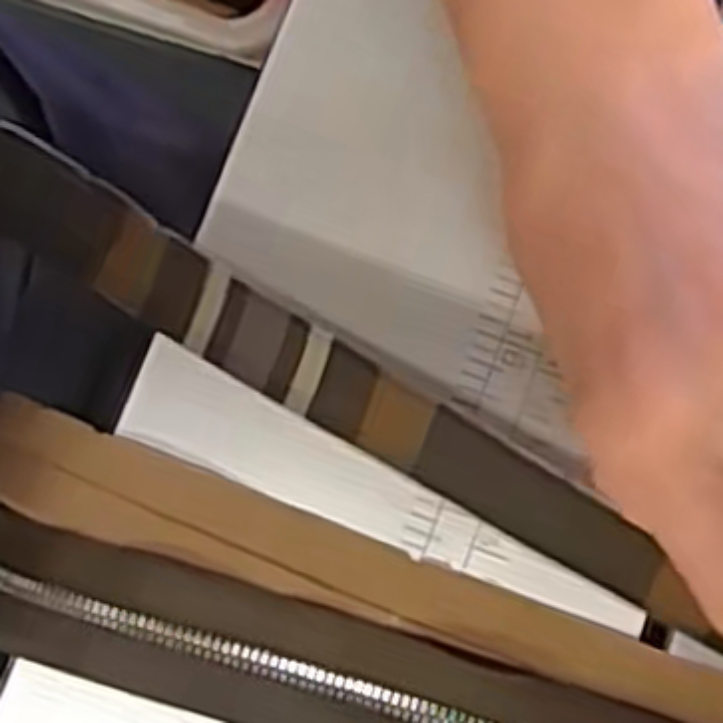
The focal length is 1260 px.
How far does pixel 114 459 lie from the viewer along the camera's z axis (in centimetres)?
27.8

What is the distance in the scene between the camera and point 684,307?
201mm

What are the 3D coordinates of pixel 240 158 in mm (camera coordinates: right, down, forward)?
(-27, -46, 284)

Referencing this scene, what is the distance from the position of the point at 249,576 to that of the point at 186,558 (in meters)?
0.014

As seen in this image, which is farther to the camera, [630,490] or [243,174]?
[243,174]

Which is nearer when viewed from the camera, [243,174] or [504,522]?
[504,522]

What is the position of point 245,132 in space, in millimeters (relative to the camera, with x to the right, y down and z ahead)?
(-26, -52, 284)

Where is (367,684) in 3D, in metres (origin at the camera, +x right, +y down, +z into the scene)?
(0.002, 0.066, 0.264)

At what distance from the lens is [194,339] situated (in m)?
0.277

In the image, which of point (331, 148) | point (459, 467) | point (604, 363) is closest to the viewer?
point (604, 363)

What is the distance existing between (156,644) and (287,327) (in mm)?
69

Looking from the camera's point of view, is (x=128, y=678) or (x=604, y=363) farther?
(x=128, y=678)

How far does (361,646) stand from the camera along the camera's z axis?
0.869 ft

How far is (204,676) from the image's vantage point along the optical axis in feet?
0.862

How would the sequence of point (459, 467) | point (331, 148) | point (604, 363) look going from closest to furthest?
1. point (604, 363)
2. point (459, 467)
3. point (331, 148)

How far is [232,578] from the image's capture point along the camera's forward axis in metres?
0.269

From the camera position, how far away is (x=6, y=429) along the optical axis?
11.87 inches

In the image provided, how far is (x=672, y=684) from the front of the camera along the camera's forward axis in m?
0.255

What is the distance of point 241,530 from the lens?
0.271 meters

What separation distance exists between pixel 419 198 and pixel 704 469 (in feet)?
0.346

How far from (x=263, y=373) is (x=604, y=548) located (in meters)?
0.080

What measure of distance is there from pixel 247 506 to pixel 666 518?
99 mm
